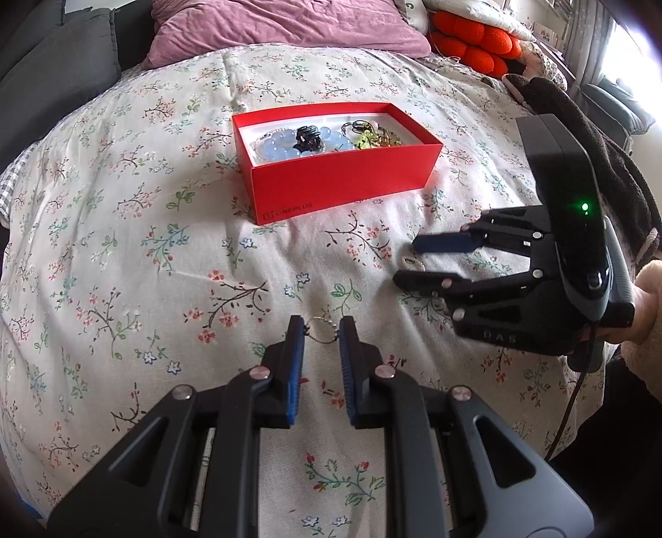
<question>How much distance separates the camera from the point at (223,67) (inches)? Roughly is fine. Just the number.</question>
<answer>13</answer>
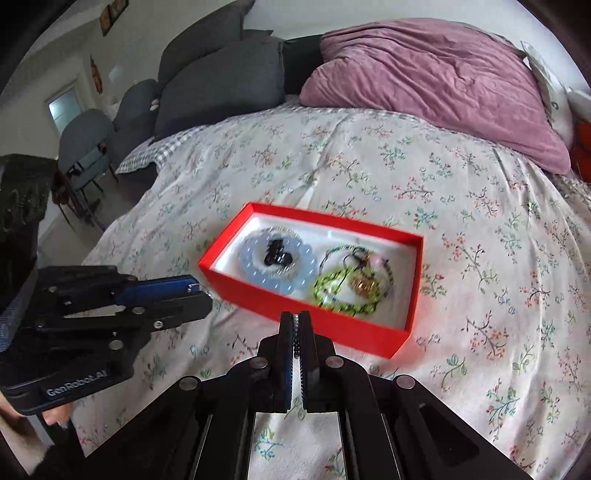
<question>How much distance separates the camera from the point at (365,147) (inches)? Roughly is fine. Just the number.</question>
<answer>13</answer>
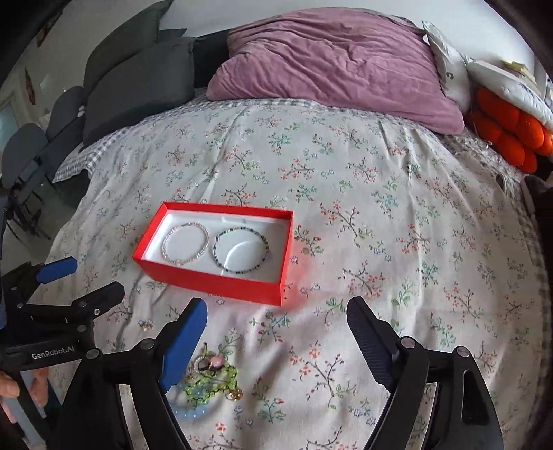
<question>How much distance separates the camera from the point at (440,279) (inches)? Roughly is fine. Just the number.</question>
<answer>9</answer>
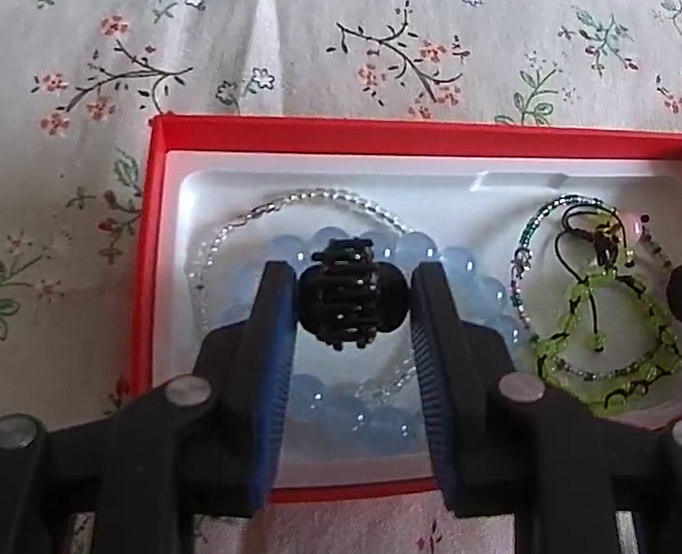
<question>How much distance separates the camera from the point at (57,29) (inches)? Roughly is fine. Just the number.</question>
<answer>8</answer>
